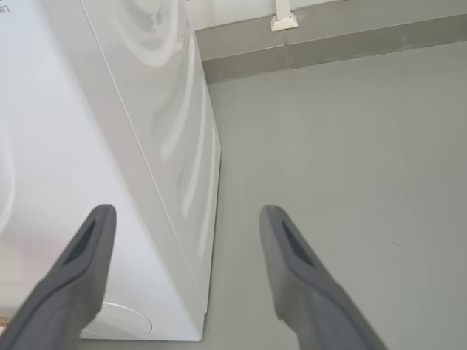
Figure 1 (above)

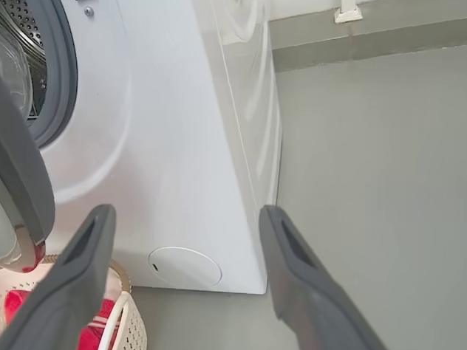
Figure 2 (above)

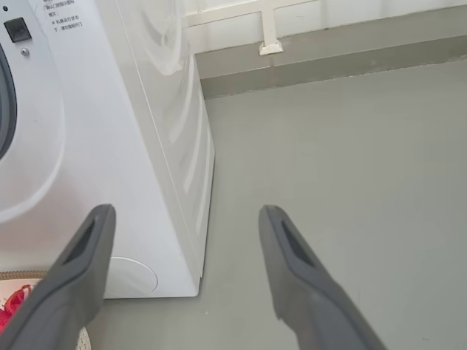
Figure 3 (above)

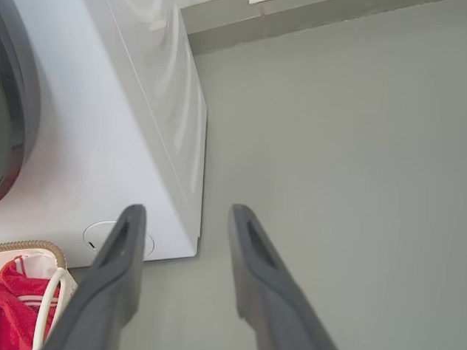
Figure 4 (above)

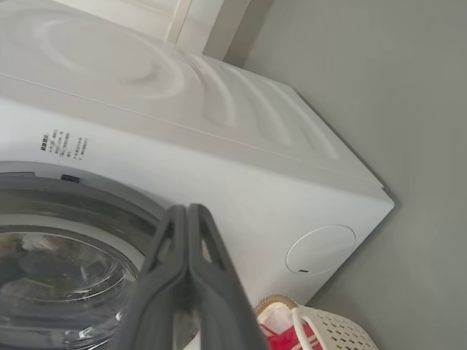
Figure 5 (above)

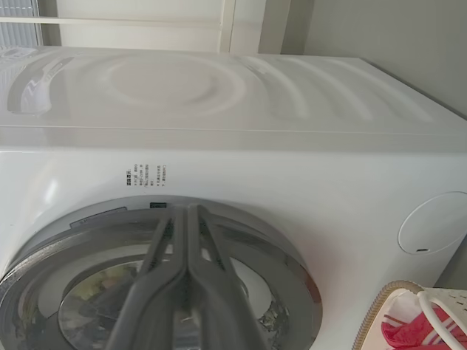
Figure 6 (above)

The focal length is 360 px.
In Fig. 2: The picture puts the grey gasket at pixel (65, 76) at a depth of 33.3 centimetres.
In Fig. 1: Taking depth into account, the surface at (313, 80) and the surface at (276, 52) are 11.1 centimetres apart.
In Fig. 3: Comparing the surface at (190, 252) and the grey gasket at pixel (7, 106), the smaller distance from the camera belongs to the grey gasket at pixel (7, 106).
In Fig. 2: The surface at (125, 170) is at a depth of 38.3 centimetres.
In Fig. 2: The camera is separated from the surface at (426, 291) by 49.4 centimetres.
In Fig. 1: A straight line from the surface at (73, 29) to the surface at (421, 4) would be 94.1 centimetres long.
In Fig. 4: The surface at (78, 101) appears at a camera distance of 34.1 centimetres.
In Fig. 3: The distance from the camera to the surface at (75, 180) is 41.2 centimetres.
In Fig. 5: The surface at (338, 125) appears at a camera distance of 67.0 centimetres.
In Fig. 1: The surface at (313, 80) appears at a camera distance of 88.0 centimetres.
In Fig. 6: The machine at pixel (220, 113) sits 47.3 centimetres from the camera.
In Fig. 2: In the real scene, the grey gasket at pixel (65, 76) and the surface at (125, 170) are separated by 11.6 centimetres, point to point.
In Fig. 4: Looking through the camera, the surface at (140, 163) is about 40.1 centimetres away.
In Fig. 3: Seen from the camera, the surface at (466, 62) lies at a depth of 101.2 centimetres.
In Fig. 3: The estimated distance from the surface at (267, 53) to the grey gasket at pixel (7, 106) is 83.0 centimetres.
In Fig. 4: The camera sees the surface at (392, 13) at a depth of 96.8 centimetres.
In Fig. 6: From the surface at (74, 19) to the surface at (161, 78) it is 62.1 centimetres.
